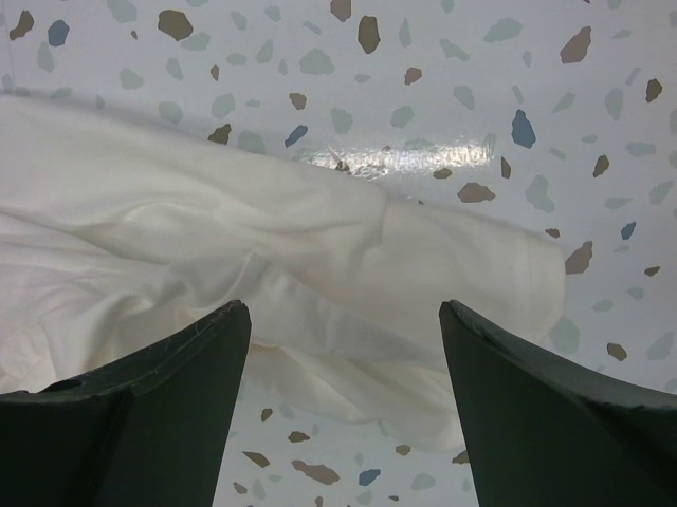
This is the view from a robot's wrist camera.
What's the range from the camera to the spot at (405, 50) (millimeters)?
~234 millimeters
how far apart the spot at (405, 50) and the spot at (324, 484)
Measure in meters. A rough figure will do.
~0.27 meters
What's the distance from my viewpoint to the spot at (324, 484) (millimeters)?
~265 millimeters
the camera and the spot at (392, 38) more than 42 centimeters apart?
No
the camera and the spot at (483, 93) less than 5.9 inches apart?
No
